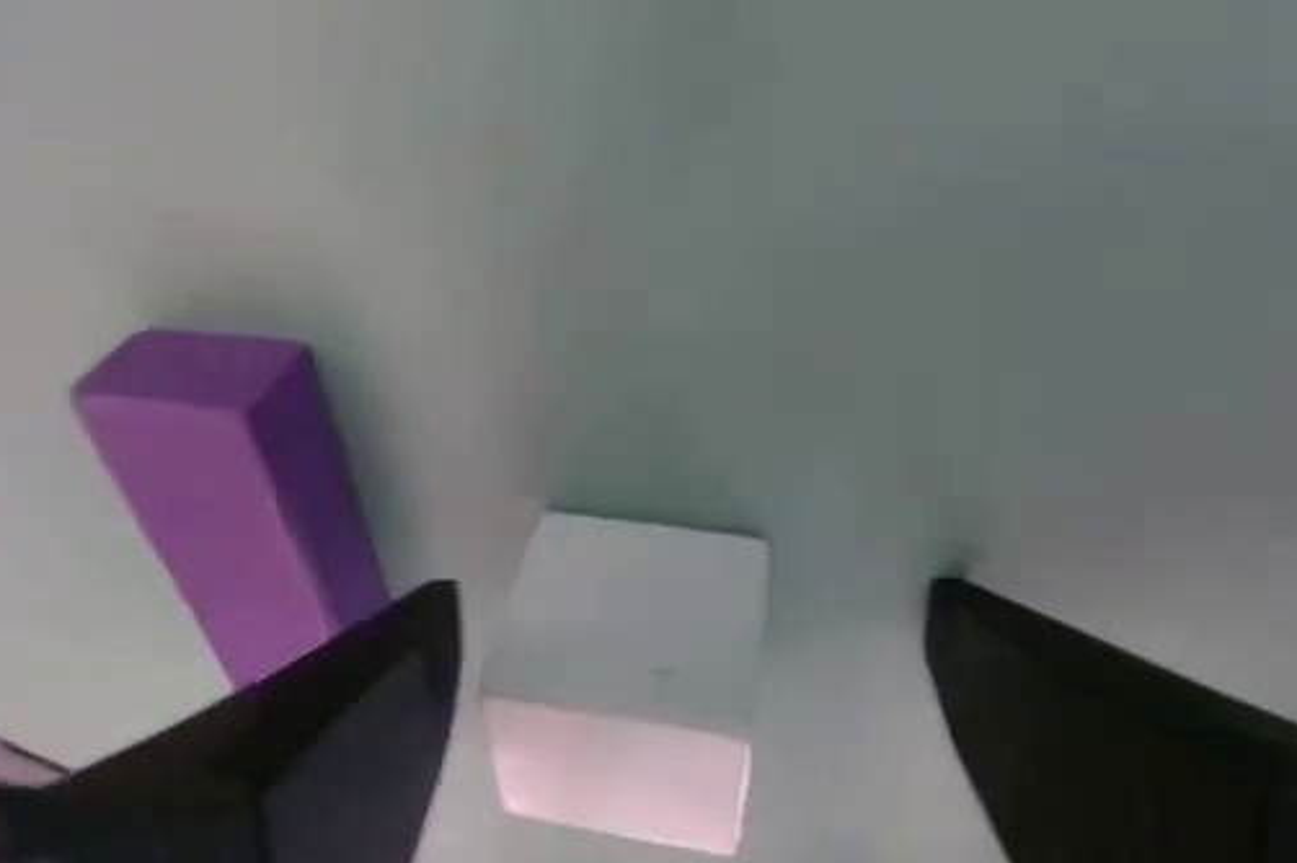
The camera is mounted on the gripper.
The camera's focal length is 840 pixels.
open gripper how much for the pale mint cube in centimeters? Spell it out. Three centimetres.
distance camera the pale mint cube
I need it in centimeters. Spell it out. Nine centimetres.
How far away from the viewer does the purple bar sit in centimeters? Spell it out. Ten centimetres.
